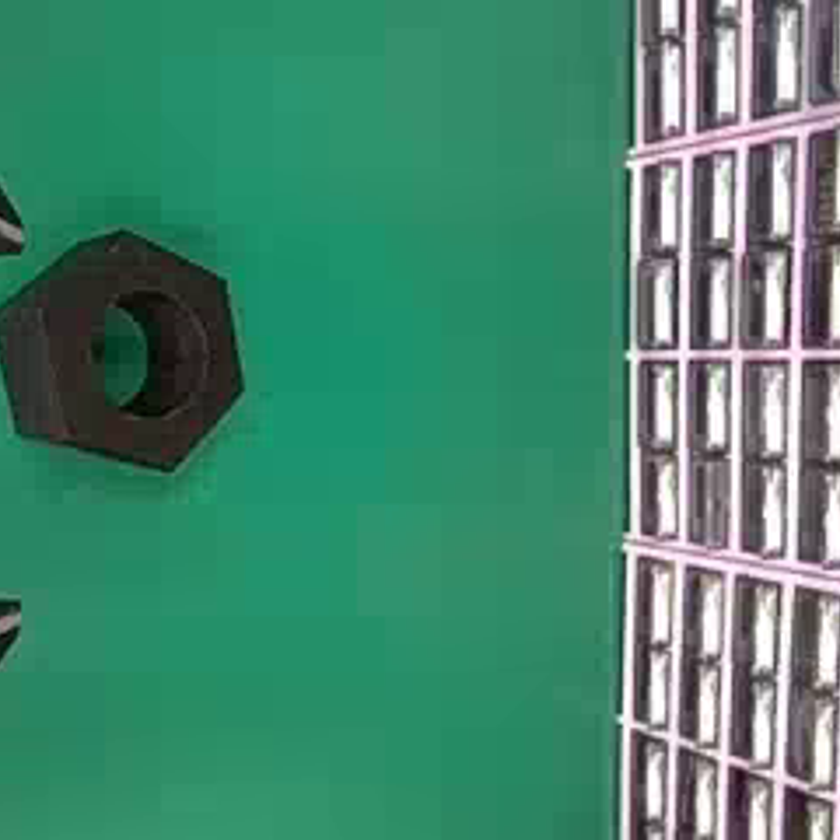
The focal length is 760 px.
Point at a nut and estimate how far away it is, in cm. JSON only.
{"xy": [208, 376], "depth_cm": 31.6}
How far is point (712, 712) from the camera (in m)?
0.619
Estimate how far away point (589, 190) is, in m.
0.602
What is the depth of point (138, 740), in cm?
36.5
